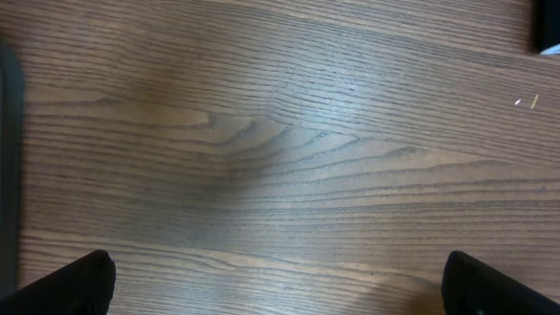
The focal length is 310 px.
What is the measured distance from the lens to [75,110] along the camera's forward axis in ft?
0.819

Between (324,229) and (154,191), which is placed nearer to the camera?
(154,191)

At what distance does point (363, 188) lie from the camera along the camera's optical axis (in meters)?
0.286

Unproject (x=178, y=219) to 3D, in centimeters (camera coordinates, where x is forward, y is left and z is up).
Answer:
(27.4, 9.0, -5.5)

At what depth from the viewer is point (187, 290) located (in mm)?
286

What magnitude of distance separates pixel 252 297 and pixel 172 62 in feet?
0.730

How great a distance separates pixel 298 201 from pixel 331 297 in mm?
104

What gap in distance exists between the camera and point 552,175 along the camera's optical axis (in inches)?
11.91

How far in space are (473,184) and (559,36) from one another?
135mm

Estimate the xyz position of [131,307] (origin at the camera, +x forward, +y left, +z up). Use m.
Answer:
(0.283, 0.138, -0.140)

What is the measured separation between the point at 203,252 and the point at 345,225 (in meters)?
0.132

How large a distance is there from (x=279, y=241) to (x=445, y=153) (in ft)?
0.569

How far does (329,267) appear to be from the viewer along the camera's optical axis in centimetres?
29.6

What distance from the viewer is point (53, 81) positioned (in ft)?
0.801

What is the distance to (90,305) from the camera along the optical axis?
0.274 feet

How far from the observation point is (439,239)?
0.303 metres

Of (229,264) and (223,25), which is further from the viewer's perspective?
(229,264)

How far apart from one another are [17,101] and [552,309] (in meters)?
0.320

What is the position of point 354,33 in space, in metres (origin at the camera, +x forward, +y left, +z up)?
(0.262, -0.063, 0.104)

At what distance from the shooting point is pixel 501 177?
0.298m
